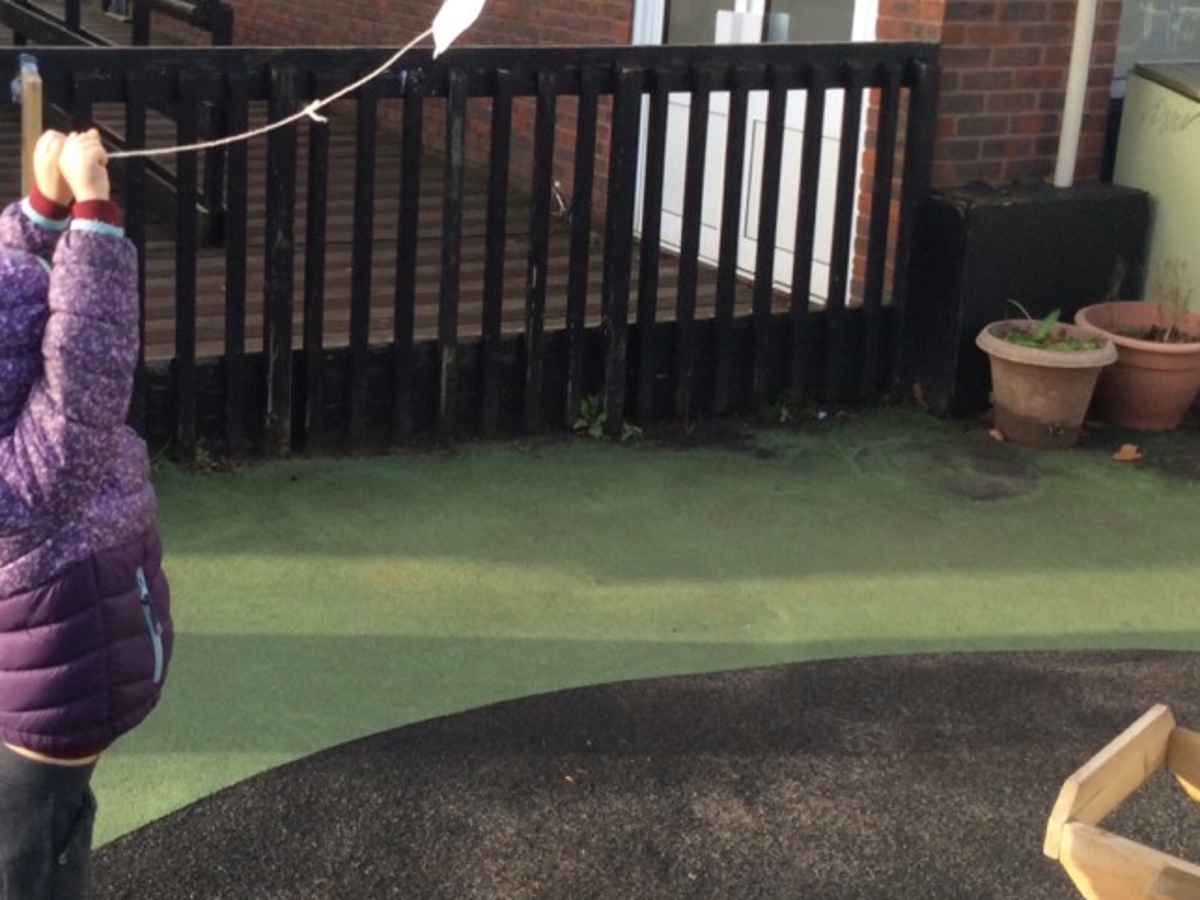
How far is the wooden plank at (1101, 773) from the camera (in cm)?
249.2
